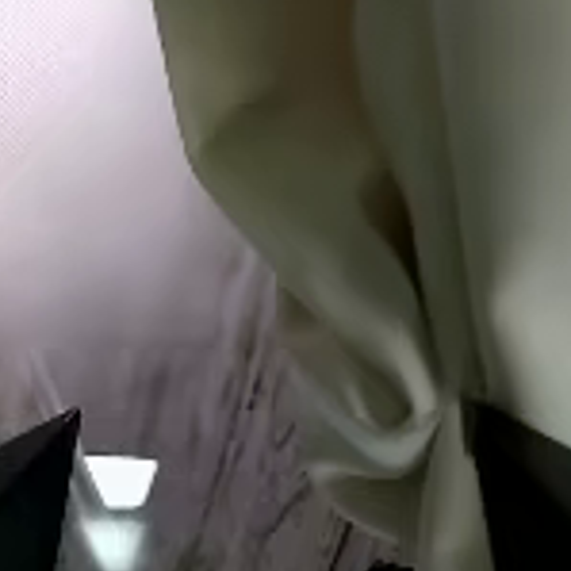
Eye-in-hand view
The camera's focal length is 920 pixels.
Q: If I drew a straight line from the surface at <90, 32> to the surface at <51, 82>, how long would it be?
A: 1.2cm
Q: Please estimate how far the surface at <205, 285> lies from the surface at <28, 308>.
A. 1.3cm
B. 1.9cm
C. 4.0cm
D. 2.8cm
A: C. 4.0cm
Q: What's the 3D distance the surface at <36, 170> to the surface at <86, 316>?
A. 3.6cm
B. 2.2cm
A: A. 3.6cm
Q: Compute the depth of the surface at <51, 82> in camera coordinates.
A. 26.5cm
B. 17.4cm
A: B. 17.4cm
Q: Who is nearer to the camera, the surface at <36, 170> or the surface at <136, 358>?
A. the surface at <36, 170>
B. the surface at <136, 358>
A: A. the surface at <36, 170>
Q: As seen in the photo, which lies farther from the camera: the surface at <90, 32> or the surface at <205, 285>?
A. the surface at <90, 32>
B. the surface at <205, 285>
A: B. the surface at <205, 285>
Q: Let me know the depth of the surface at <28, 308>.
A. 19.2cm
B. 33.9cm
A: A. 19.2cm
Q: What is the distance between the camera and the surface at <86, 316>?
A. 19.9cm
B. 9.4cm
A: A. 19.9cm
